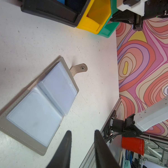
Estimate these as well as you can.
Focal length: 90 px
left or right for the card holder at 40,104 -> Left
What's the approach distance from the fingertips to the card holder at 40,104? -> 7.3 centimeters
